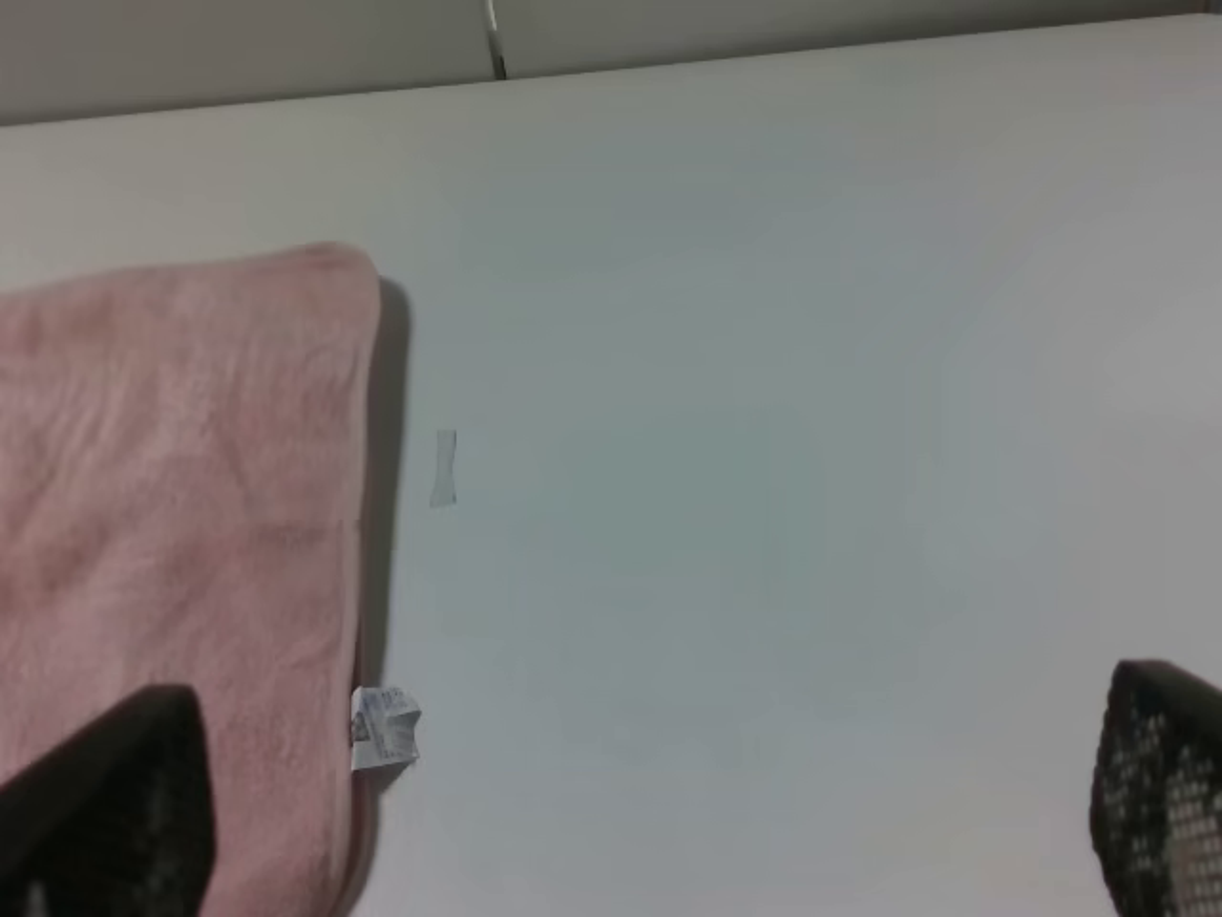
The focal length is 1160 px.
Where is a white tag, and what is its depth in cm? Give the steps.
Location: (386, 728)
Opposite edges: (386, 688), (386, 767)
Apparent size = 767 - 688 = 79 px
Physical size ≈ 2.8 cm
Distance = focal length · physical size / apparent size = 1160 · 2.8 / 79 = 41.1 cm
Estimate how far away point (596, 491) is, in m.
0.465
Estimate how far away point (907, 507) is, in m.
0.448
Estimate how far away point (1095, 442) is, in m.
0.461
